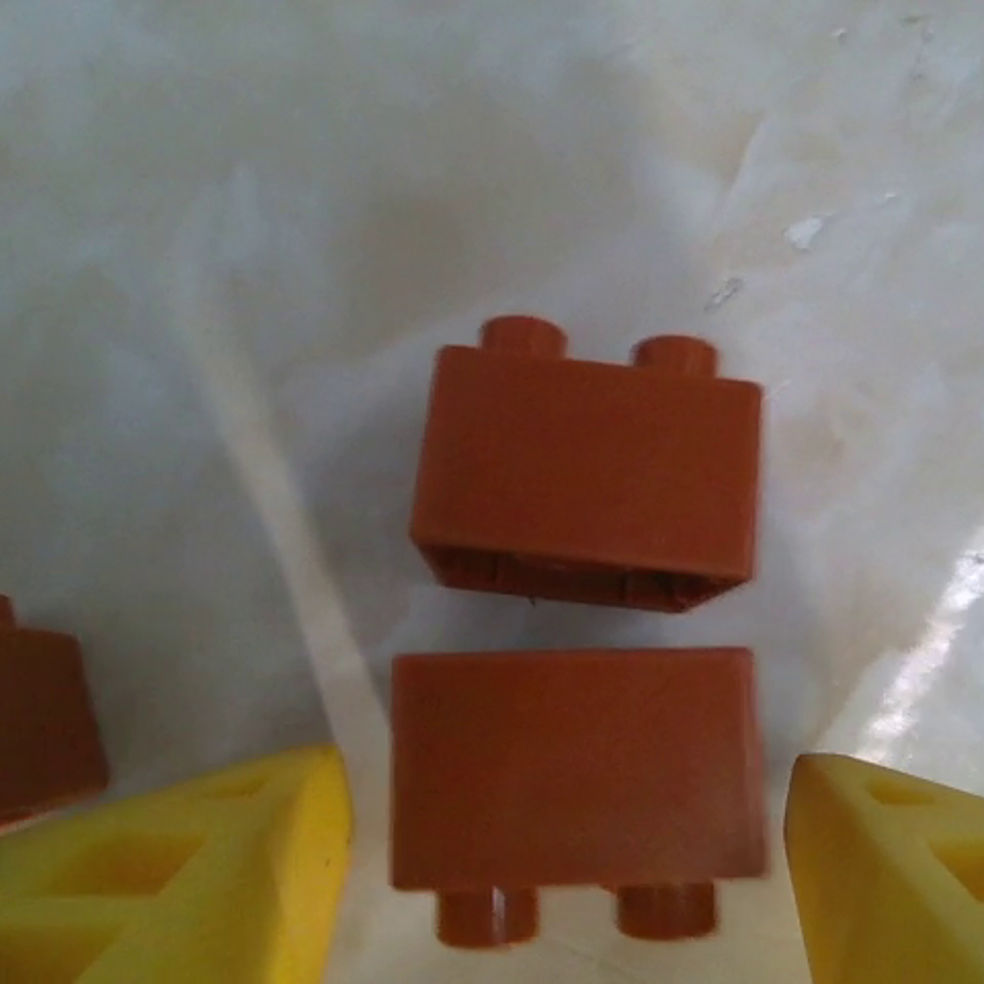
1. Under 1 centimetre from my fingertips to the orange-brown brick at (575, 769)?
no
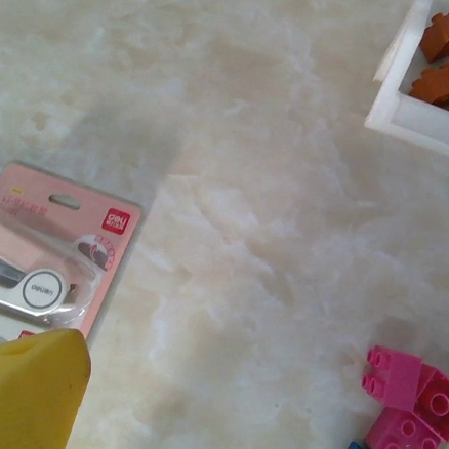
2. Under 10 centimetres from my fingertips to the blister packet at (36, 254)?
no
